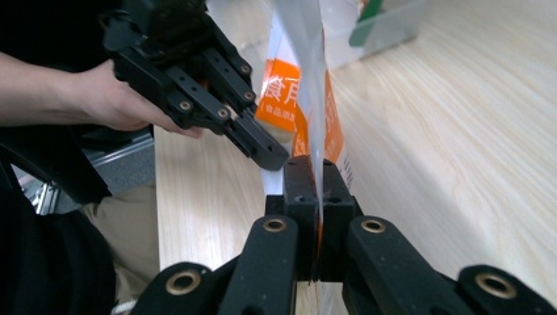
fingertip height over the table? 12.2 centimeters
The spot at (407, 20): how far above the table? 3.2 centimeters
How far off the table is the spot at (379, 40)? 2.0 centimeters
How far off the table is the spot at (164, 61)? 12.9 centimeters
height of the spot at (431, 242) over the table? 0.0 centimeters
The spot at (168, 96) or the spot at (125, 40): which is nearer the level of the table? the spot at (168, 96)
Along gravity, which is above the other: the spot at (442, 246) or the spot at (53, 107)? the spot at (53, 107)
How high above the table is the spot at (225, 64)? 10.8 centimeters
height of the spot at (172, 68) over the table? 12.3 centimeters
